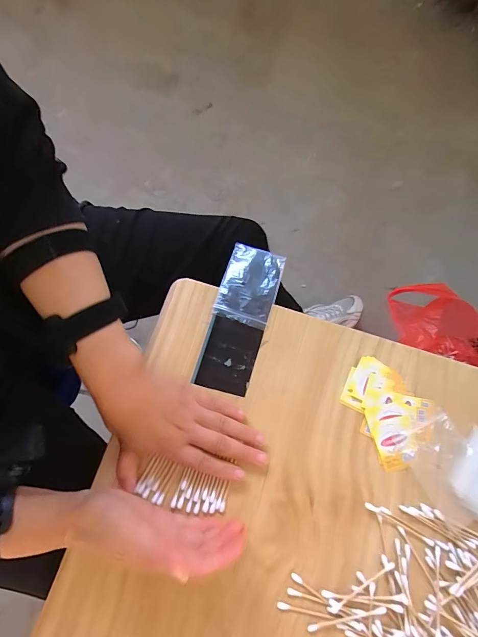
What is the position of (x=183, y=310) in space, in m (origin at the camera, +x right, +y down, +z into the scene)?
(-0.063, -0.009, 0.389)

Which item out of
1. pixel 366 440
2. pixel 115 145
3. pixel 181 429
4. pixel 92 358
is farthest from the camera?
pixel 115 145

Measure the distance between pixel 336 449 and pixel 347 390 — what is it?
0.202 feet

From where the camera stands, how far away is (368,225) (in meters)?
1.111

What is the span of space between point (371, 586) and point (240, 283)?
0.322 m

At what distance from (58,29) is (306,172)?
1027 mm

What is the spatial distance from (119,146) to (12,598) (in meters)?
1.278

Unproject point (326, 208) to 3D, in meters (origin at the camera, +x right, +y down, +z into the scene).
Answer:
(0.277, -0.351, 1.086)

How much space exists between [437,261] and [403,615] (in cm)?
110.0

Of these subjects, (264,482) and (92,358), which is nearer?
(92,358)

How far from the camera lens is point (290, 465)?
0.346 m

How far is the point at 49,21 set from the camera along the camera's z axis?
4.001ft

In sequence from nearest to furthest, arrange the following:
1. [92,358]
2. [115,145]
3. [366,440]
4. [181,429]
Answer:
1. [92,358]
2. [181,429]
3. [366,440]
4. [115,145]

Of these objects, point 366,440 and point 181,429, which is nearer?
point 181,429

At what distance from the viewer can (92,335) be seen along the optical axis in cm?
28.7

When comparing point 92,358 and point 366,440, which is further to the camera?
point 366,440

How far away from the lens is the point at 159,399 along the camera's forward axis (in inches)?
12.58

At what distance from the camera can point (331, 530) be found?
0.330 meters

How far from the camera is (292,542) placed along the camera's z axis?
0.326 metres

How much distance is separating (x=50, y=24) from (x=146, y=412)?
5.120 ft

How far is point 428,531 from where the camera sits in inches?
13.08

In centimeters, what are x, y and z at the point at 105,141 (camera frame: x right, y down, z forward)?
(-44.2, -59.0, 113.3)

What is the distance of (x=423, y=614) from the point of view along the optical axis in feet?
1.017
